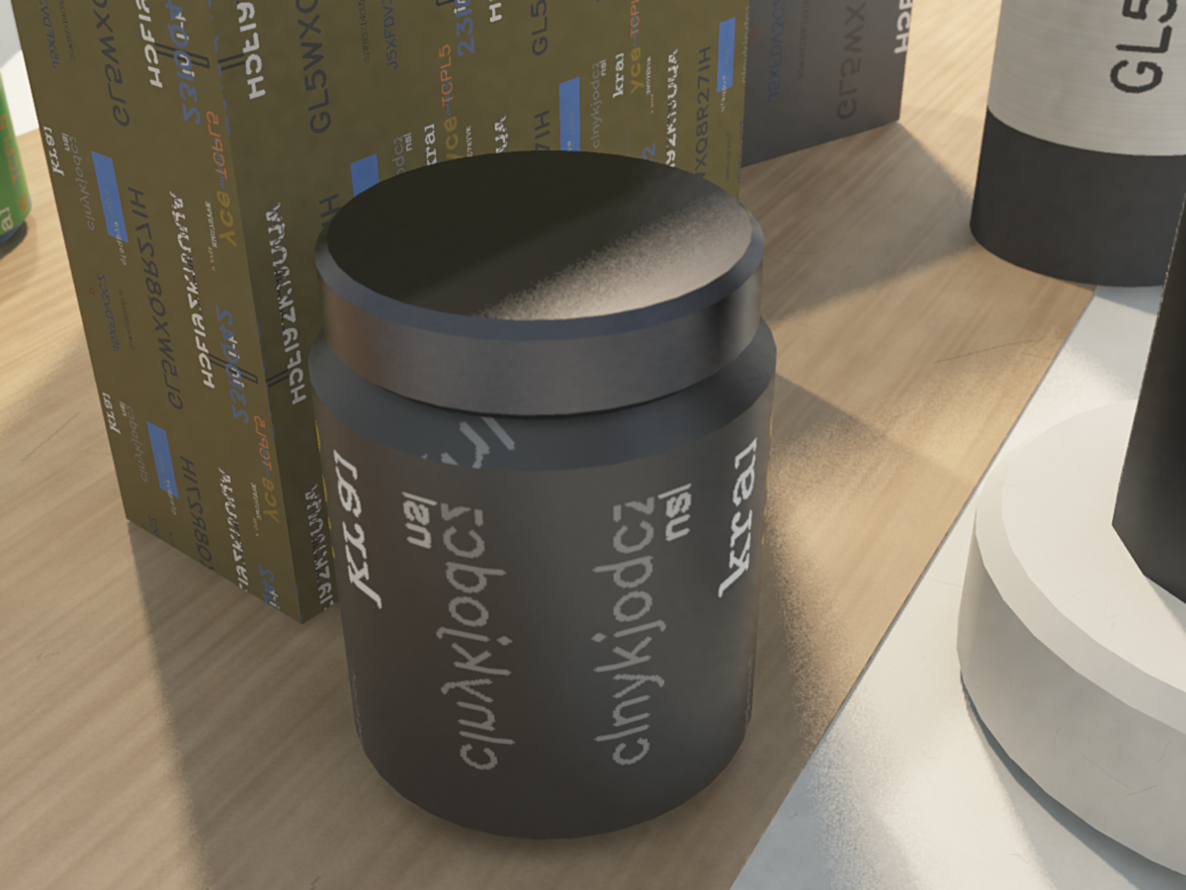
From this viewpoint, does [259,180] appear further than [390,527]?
Yes

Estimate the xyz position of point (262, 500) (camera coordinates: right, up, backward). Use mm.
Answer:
(-63, -11, -268)

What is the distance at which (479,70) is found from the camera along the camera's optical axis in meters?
0.265

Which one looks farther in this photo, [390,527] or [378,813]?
[378,813]

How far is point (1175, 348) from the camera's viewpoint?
0.221m

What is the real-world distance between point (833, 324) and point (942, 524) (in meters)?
0.096

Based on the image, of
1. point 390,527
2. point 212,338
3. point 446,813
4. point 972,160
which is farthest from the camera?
point 972,160

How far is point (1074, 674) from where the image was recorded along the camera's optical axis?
0.728 ft

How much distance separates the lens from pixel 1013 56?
39.9 cm

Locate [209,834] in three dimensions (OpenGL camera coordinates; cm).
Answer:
(-6.4, -6.5, -23.3)

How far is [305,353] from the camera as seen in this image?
0.834 ft

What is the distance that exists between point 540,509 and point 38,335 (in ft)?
0.812

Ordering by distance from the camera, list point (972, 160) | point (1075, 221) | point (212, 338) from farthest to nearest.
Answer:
point (972, 160) → point (1075, 221) → point (212, 338)

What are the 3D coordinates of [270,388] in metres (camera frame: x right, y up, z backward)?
(-0.058, 0.010, -0.250)

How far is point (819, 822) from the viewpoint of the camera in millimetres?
236

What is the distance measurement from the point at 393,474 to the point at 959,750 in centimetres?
12.0

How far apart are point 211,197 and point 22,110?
36.7 centimetres

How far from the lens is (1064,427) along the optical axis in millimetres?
276

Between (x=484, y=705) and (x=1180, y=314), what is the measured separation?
124 mm

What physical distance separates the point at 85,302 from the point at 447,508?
4.90 inches

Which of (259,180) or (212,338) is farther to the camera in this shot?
(212,338)

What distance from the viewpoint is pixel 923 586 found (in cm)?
29.0

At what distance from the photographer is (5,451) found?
13.21 inches
